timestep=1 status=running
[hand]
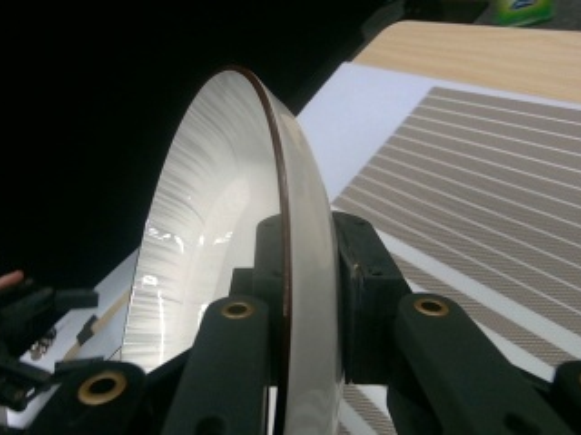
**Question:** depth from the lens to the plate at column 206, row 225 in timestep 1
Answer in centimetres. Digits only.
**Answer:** 19.3

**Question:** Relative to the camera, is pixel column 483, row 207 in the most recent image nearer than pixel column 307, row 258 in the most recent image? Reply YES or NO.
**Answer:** NO

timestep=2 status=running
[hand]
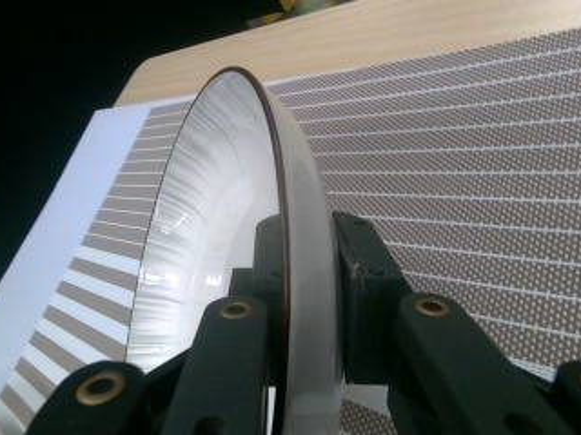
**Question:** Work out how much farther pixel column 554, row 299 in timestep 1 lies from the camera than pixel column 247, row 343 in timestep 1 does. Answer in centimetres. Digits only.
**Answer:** 17.0

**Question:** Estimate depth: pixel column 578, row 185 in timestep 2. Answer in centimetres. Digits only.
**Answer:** 15.6

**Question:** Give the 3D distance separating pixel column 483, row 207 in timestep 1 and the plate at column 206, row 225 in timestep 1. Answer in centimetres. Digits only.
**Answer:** 20.2

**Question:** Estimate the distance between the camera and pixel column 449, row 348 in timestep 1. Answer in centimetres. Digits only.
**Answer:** 6.1

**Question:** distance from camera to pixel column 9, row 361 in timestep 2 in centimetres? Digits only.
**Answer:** 32.2

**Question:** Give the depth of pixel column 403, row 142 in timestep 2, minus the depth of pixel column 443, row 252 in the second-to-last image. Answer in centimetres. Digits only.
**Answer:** -7.1

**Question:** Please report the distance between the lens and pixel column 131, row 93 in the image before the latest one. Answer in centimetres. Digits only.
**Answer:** 53.4

